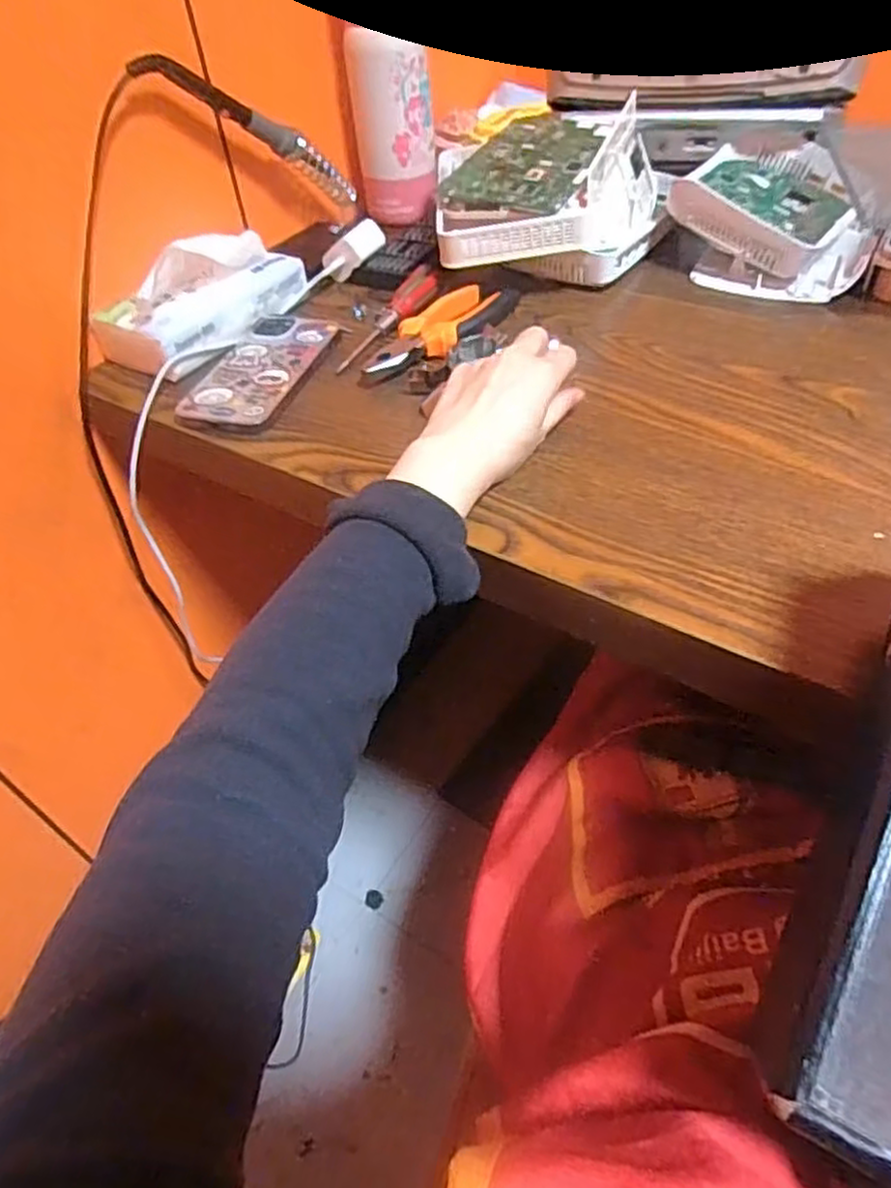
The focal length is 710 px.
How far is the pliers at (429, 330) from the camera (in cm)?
53.0
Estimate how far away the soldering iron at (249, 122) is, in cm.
56.9
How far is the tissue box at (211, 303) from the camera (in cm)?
53.3
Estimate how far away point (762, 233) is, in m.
0.554
